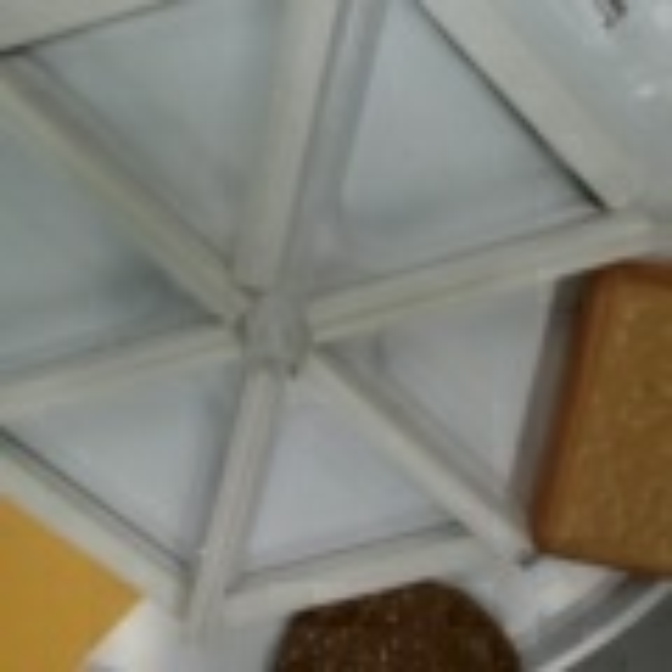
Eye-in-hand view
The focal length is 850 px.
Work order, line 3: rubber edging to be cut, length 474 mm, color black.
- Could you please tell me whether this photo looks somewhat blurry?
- Yes, it does.
- Estimate how far from the lens point (x=596, y=327) is. In metres, please.
- 0.207 m
- What's the range from the camera to point (x=607, y=170) (metres)?
- 0.196 m
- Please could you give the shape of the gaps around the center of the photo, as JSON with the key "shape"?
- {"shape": "triangle"}
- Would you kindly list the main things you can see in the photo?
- I can see a whitish frame with spokes meeting at a hub, a tan bread-like piece with a brown edge, a dark brown rounded item, and a flat yellow-orange piece.
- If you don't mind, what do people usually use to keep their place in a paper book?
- A bookmark.
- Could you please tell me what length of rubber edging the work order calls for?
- 474 mm
- I want to know how far point (x=361, y=226) is from the camera. In metres, please.
- 0.206 m
